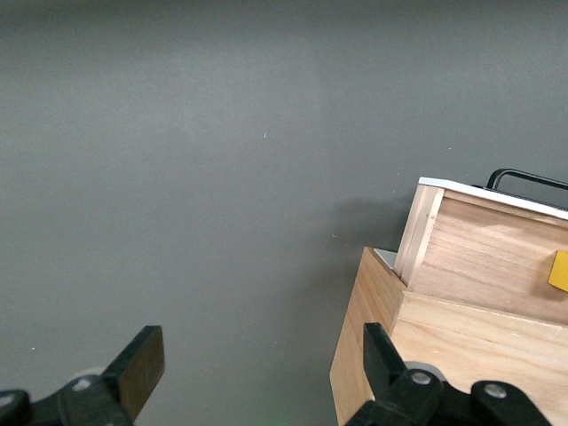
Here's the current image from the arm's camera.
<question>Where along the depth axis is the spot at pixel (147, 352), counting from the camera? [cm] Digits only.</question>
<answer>13.4</answer>
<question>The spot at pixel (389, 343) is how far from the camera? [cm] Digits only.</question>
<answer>13.0</answer>
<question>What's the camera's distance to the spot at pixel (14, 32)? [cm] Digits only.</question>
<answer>54.0</answer>
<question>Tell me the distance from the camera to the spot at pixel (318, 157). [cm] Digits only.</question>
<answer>57.2</answer>
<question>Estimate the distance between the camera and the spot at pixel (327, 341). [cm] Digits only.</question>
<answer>63.5</answer>
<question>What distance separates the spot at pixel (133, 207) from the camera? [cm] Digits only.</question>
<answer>59.2</answer>
